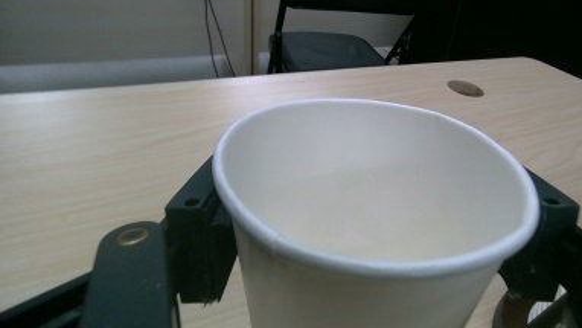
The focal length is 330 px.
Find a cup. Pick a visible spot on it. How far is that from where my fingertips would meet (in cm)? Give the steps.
Where the fingertips would meet: at (351, 167), depth ≈ 11.4 cm
Cup: at (380, 202), depth ≈ 10.2 cm
Ahead = object depth - fingertip depth = 10.2 - 11.4 = -1.2 cm
Right of the fingertips ≈ 0.8 cm
Down from the fingertips ≈ 1.0 cm
Straight-line distance = √(ahead² + right² + down²) = √((-1.2)² + 0.8² + 1.0²) = 1.8 cm
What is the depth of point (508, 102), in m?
0.426
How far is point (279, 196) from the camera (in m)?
0.094
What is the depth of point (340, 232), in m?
0.106
